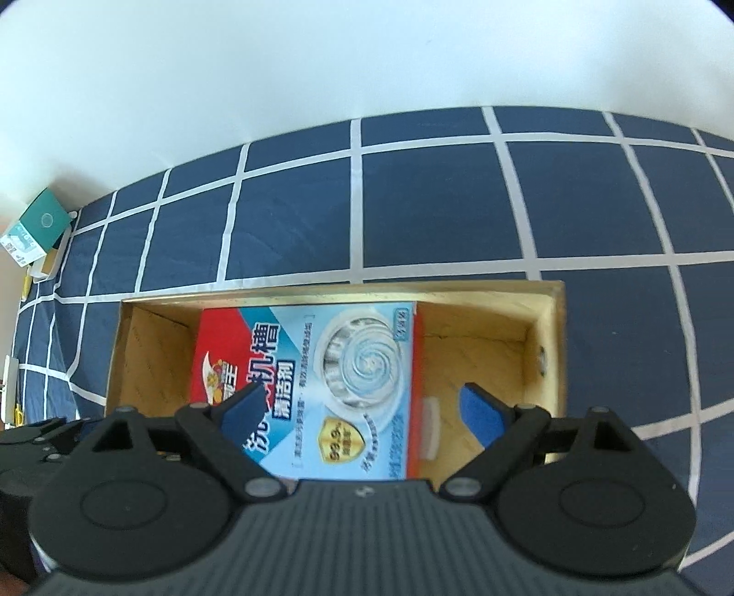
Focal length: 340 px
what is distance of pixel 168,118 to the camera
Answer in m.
The camera is 0.351 m from pixel 168,118.

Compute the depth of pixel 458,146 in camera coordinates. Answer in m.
Around 0.317 m.

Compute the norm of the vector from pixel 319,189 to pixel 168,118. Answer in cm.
It's about 24.7 cm.

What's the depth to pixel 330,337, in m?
Depth: 0.204 m.

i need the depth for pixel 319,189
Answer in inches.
Around 13.8 in.

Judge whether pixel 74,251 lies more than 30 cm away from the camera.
Yes.

